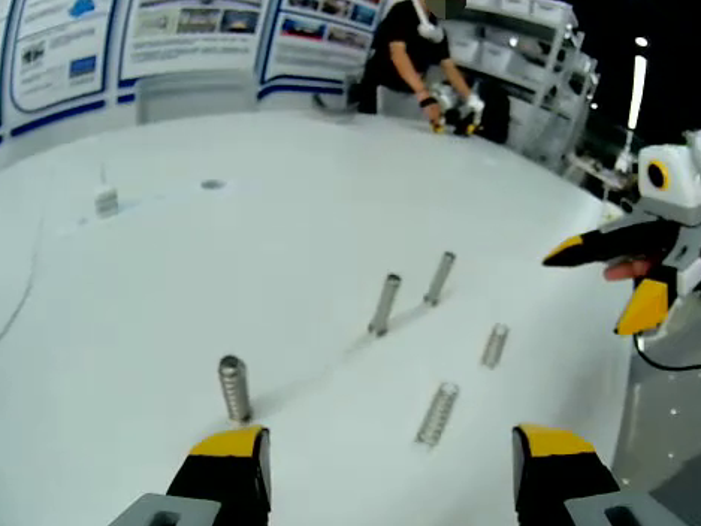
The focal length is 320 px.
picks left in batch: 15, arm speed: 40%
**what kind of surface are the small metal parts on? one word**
Table

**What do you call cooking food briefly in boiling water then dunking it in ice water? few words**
Blanching and shocking

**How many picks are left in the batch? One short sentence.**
There are 15 picks left in the batch.

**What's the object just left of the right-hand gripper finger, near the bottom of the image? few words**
A metal coil spring

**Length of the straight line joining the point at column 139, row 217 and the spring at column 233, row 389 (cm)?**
30.6

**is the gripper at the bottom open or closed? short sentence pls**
The gripper is open, with its two fingers spread apart.

